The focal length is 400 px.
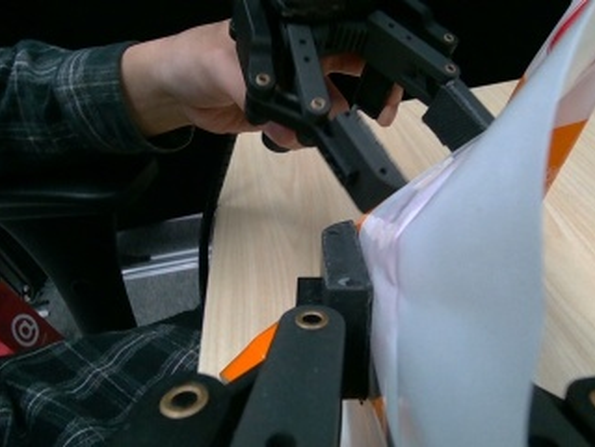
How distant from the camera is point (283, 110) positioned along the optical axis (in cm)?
15.2

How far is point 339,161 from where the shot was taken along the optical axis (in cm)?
14.9

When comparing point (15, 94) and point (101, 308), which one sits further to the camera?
point (101, 308)

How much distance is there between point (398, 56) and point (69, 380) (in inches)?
12.26

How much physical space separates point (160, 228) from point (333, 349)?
1219 mm

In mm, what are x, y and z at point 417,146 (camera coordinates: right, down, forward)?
(117, -75, 386)

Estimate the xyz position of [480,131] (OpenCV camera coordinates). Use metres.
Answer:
(0.076, -0.038, 0.164)

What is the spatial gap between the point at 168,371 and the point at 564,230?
1.002 feet

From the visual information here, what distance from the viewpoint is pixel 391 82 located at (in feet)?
0.666

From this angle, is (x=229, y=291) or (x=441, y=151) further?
(x=441, y=151)

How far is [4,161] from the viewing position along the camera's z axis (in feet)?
1.058

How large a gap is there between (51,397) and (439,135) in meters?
0.294

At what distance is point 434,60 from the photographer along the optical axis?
17.6cm

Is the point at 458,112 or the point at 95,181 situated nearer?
the point at 458,112

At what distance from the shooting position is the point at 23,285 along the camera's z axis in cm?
122.2

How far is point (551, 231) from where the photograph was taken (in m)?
0.275

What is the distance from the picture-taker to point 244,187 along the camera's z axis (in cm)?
39.1
